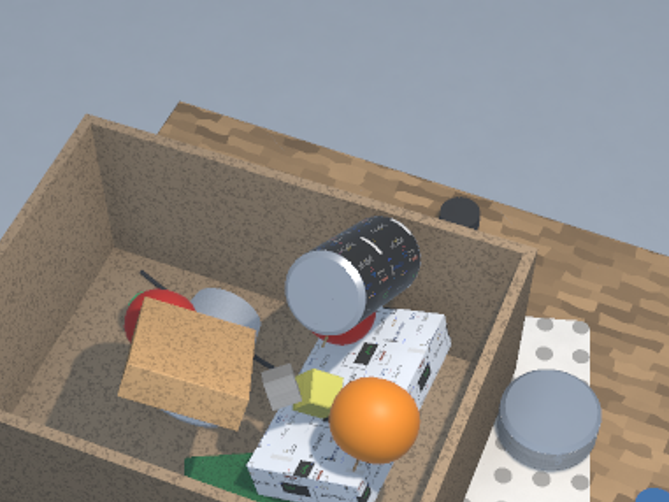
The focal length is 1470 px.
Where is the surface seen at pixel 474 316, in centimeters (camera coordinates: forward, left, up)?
(124.6, -11.9, -5.6)

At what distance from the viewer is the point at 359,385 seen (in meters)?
1.099

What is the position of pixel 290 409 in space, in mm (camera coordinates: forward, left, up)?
(1192, 36, -129)

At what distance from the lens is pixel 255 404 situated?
4.164 feet

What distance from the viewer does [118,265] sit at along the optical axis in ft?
4.478

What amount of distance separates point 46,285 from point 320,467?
30.0 centimetres

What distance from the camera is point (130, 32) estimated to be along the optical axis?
2787 mm

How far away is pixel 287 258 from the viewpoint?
1.287m

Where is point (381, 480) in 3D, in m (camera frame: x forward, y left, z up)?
(1.154, -0.038, -0.181)

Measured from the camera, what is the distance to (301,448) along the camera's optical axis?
1.156 meters

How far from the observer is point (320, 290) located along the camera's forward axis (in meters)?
1.092

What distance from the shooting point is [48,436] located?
1.054 meters

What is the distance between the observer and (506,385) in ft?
4.137
